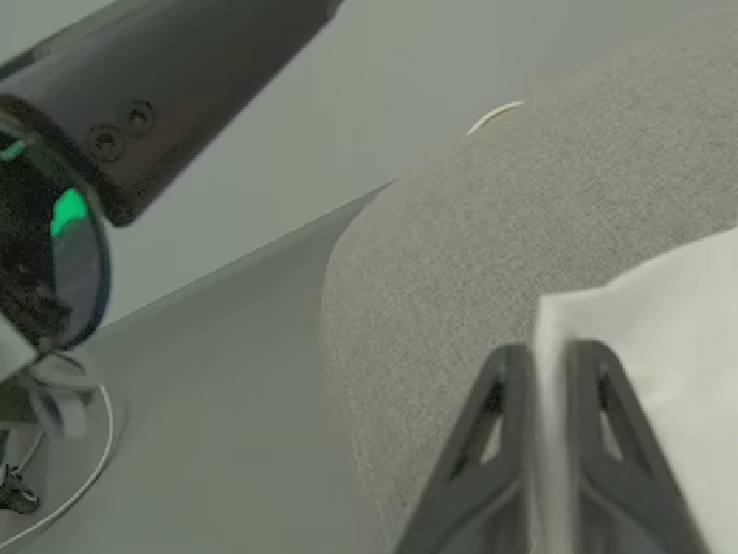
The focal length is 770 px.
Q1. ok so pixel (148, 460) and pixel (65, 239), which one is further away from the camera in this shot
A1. Pixel (148, 460) is more distant.

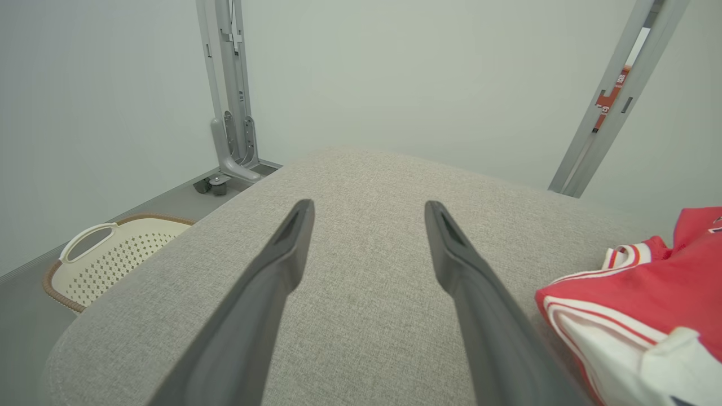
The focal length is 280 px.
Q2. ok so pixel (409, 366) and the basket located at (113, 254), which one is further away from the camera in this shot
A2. The basket located at (113, 254) is more distant.

